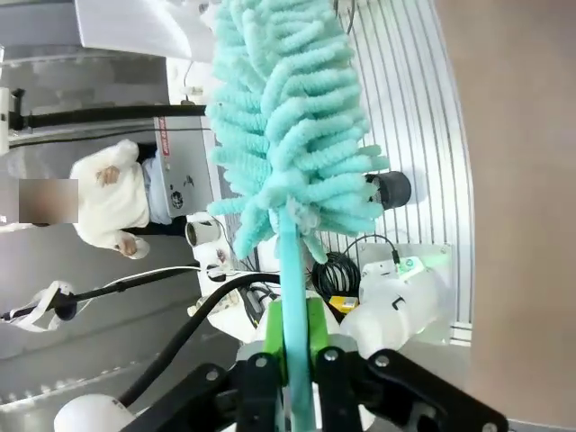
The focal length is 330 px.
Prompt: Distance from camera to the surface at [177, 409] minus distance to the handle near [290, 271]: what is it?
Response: Around -47 mm.

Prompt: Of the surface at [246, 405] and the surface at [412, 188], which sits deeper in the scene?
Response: The surface at [412, 188].

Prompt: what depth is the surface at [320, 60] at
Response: Around 129 mm.

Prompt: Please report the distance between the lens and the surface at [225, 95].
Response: Around 139 mm.

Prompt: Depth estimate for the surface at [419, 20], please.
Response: Around 497 mm.

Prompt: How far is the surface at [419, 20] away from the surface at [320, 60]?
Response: Around 543 mm.

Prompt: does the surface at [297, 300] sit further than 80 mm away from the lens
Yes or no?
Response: Yes.

